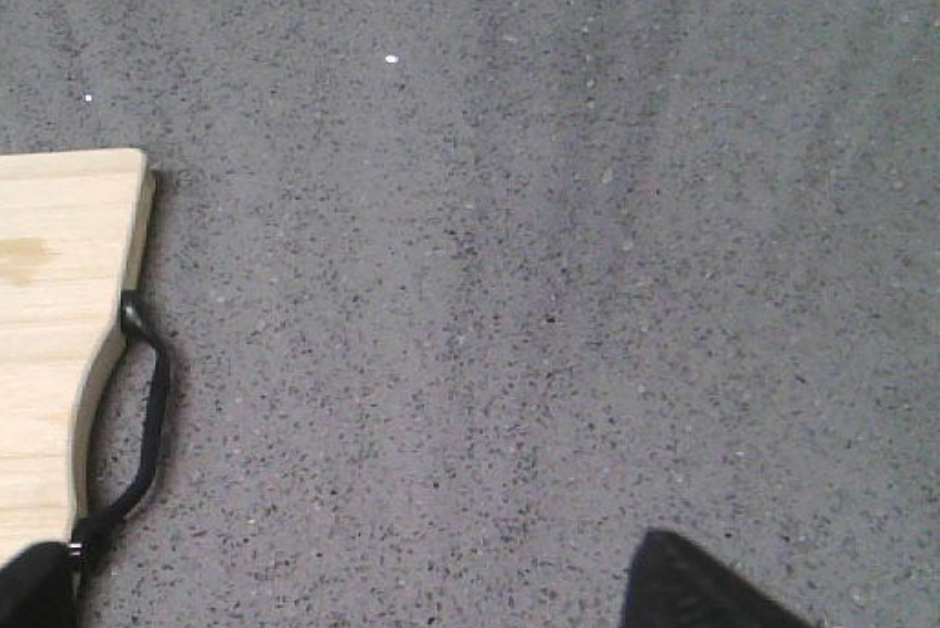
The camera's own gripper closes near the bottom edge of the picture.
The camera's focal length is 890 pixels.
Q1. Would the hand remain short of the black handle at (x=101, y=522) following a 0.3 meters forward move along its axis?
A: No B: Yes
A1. A

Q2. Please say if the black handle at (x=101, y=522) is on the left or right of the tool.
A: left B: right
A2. A

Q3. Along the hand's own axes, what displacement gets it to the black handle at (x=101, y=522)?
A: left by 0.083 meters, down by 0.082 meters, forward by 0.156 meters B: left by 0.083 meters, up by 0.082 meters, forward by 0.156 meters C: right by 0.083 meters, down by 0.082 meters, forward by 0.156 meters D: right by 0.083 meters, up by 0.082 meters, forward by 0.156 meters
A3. A

